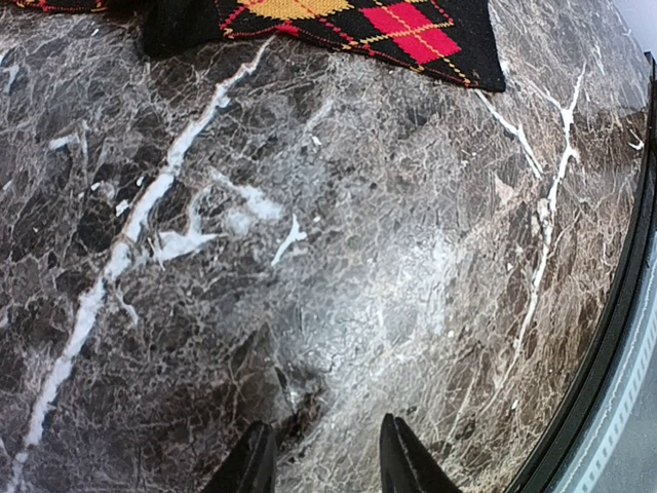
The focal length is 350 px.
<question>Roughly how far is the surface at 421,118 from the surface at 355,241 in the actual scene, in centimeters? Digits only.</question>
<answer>6.3</answer>
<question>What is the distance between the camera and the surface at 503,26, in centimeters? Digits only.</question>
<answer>17.5</answer>
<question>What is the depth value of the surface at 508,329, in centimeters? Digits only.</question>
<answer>14.9</answer>
